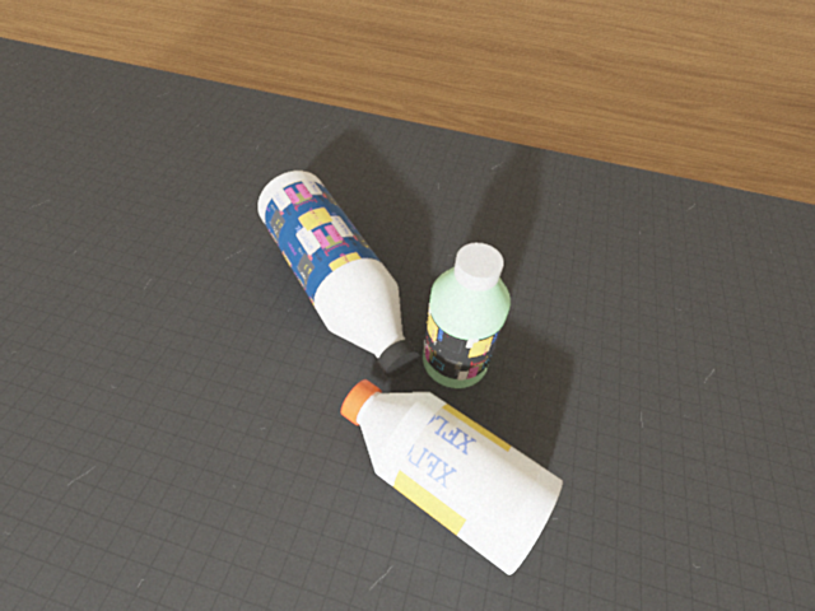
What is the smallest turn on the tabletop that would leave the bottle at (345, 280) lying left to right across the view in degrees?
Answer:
~59°
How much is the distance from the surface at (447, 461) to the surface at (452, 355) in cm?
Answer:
~9 centimeters
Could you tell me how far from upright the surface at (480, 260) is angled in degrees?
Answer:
~90°
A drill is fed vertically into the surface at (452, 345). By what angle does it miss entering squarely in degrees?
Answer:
~90°
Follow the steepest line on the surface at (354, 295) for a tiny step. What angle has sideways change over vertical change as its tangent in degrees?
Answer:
~58°
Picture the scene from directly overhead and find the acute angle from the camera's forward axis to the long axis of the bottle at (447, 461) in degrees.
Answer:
~58°
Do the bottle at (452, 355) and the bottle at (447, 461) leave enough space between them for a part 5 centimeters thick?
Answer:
No
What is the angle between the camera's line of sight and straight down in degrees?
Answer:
~36°
